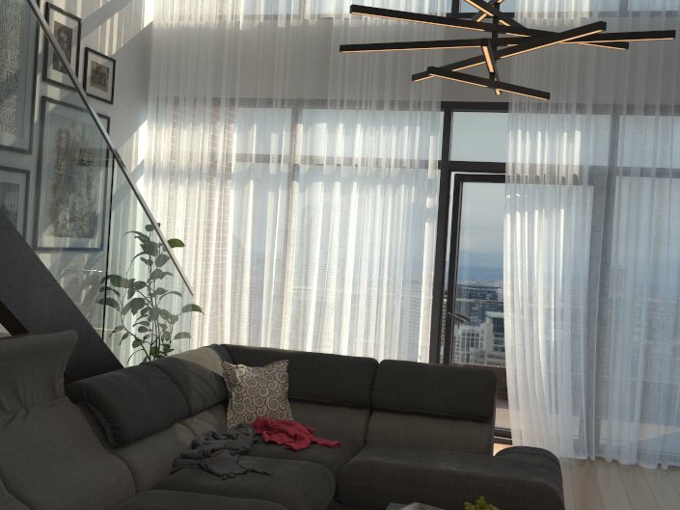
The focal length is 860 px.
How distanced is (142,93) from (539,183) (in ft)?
10.3

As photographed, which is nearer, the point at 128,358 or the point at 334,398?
the point at 128,358

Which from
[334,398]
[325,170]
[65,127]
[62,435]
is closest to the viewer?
[62,435]

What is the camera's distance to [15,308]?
129 inches

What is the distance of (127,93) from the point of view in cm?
651

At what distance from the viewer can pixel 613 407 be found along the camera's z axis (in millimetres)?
5975

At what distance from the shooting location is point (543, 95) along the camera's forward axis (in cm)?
322

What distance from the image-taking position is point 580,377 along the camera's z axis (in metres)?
5.89

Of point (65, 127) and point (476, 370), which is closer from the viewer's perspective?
point (65, 127)

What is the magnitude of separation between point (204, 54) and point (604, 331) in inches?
142

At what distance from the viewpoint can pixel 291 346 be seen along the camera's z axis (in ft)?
20.9

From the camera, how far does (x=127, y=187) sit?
4190 millimetres

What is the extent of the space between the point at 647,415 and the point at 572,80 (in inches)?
91.7

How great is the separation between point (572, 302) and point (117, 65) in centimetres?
373

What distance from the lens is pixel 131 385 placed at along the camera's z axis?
12.2ft

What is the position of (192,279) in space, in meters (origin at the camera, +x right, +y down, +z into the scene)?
(-1.15, 0.19, 6.62)

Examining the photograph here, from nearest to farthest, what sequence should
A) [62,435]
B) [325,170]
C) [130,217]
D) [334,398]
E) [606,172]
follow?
[62,435] < [130,217] < [334,398] < [606,172] < [325,170]

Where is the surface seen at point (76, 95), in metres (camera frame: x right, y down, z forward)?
(-1.14, -0.69, 3.68)

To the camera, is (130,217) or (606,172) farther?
(606,172)

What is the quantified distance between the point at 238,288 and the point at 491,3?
393 cm

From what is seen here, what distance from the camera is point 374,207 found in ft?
21.0

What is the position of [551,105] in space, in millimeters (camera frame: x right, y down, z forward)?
(1465, -1038, 5962)

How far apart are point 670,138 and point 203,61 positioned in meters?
3.45
